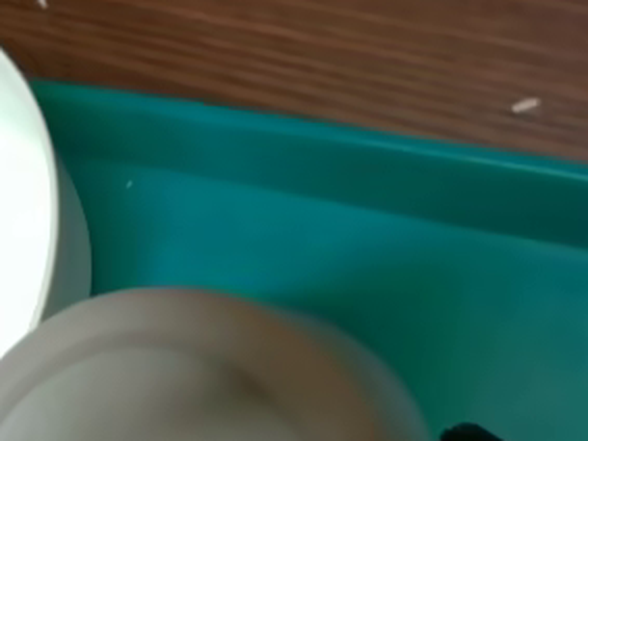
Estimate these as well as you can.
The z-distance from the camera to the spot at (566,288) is six inches.
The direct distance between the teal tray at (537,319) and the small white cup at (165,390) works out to four inches.
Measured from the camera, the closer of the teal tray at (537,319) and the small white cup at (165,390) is the small white cup.
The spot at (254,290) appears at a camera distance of six inches.
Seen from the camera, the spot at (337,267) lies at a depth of six inches.
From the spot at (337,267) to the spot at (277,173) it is one inch.
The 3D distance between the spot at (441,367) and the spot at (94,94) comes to four inches.
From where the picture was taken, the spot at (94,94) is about seven inches away.
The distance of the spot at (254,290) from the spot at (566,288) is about three inches.
